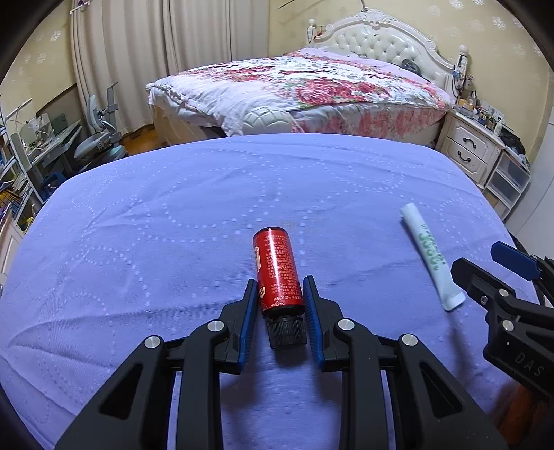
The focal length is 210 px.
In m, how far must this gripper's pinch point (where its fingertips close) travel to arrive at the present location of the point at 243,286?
0.023

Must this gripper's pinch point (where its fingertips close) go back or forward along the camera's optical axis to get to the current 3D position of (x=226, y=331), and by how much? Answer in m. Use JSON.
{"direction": "back", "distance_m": 0.057}

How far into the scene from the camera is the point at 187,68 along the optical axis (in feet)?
5.702

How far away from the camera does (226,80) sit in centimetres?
57.4

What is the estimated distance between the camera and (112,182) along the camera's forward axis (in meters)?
0.224

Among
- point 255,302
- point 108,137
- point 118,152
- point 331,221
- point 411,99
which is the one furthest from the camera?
point 118,152

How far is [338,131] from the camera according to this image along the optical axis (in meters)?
0.496

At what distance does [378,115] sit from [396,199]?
0.563 m

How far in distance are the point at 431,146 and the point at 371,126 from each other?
1161mm

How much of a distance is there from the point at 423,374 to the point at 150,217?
0.224 metres

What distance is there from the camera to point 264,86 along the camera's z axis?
0.433m

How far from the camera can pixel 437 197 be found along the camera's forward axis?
0.190 meters

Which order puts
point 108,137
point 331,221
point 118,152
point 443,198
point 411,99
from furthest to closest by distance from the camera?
point 118,152 > point 108,137 > point 411,99 > point 443,198 > point 331,221

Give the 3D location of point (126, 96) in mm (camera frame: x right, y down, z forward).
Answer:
(-1718, -1532, 1532)

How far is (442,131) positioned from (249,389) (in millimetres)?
1873

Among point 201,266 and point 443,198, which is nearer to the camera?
point 201,266

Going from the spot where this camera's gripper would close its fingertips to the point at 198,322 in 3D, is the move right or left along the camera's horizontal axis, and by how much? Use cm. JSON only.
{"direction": "left", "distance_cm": 5.0}

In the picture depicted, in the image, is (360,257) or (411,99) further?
(411,99)

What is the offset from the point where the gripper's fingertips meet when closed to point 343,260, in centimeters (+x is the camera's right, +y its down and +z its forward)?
(4.5, -1.5, 1.4)

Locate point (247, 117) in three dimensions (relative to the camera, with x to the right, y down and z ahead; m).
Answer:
(-0.058, -0.205, 0.334)

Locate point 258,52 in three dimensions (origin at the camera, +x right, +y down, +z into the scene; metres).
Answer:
(-0.291, -2.472, 2.122)

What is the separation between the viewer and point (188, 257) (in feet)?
0.483

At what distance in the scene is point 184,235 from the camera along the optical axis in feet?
0.527

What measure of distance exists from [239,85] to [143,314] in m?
0.544

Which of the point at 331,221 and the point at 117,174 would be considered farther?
the point at 117,174

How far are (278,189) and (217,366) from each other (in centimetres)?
16.0

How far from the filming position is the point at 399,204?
0.597 feet
